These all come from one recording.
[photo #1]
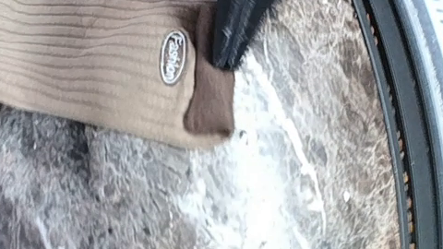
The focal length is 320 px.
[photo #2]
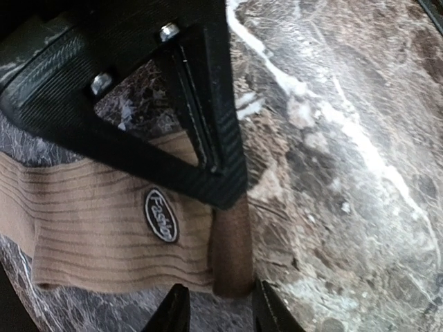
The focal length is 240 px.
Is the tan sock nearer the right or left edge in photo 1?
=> Left
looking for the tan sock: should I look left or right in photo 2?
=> Left
